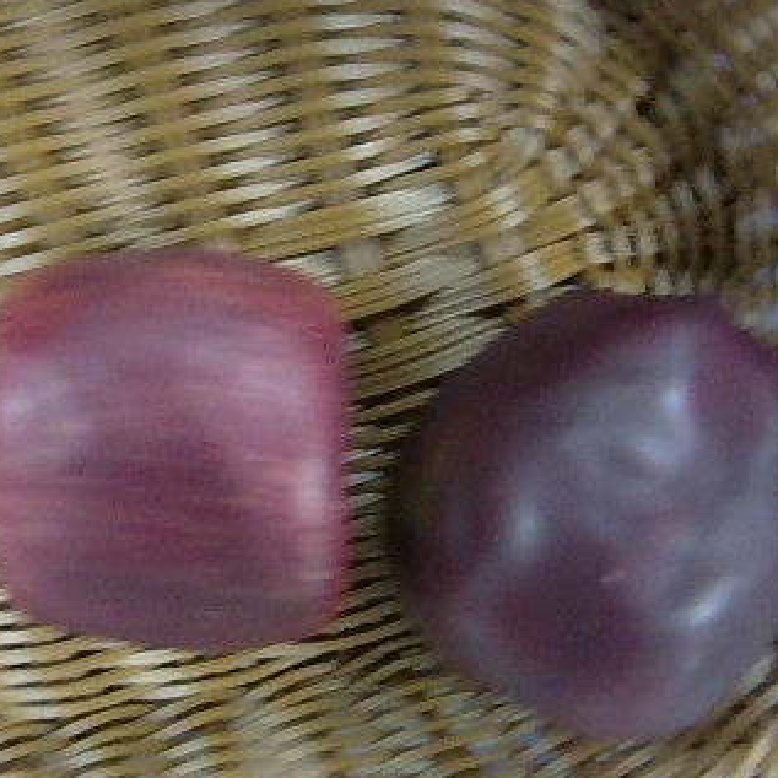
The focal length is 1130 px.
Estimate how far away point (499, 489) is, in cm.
21.5
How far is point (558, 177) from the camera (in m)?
0.257
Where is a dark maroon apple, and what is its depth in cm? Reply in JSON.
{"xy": [163, 391], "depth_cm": 18.7}
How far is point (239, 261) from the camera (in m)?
0.207
